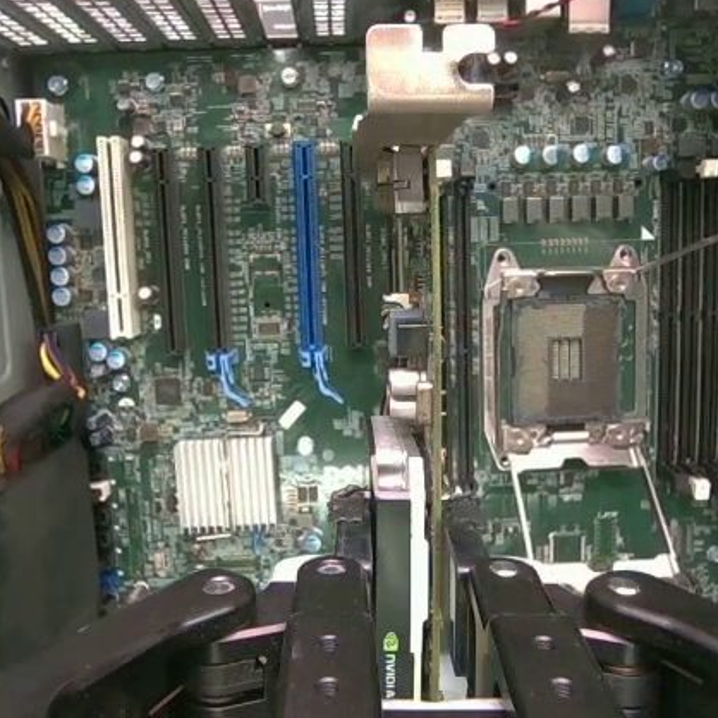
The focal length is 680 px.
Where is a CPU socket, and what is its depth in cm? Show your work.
Location: (562, 330)
Edge pixels: (563, 270), (567, 460)
Size in pixels = √((567 - 563)² + (460 - 270)²) = 190 px
Real size ≈ 8.6 cm
Distance from the camera = focal length · real size / size in pixels = 680 · 8.6 / 190 = 30.8 cm
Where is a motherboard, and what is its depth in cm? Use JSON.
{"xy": [241, 275], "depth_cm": 29.9}
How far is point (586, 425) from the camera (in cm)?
30.9
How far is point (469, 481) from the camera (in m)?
0.310
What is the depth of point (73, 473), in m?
0.273
